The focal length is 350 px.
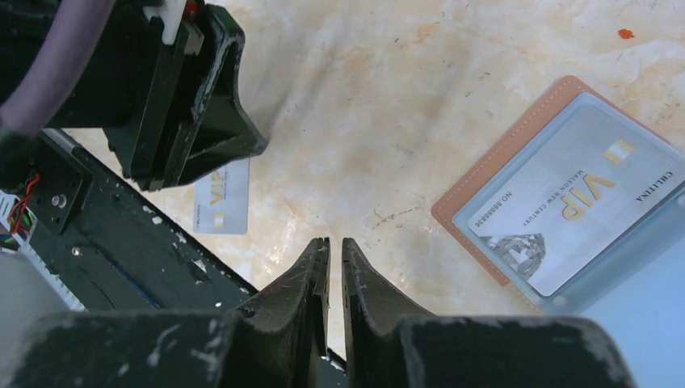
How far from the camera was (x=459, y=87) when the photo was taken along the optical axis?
210mm

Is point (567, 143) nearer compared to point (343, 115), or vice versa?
point (567, 143)

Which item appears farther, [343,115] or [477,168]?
[343,115]

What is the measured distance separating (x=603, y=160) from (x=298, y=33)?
0.211 meters

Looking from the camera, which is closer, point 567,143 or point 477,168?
point 567,143

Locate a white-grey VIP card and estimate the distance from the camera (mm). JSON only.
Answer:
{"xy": [565, 203], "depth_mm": 176}

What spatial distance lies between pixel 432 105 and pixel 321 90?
8.0 centimetres

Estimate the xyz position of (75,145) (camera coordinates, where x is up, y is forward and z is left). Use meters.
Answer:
(0.053, 0.357, 0.276)

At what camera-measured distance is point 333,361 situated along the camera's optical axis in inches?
8.91

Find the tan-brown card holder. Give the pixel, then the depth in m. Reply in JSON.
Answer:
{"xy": [477, 198], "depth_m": 0.195}

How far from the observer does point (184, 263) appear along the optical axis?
0.282 metres

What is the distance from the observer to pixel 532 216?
18.1 cm

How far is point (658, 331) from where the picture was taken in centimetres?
15.8

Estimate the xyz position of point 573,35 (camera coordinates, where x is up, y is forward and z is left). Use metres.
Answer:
(0.088, 0.189, -0.126)

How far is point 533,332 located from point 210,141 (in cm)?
20.2

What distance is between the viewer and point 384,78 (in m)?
0.229

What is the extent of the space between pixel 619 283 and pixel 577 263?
0.018 meters

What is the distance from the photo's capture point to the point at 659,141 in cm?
16.3

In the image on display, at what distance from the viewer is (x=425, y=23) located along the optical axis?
0.222 meters
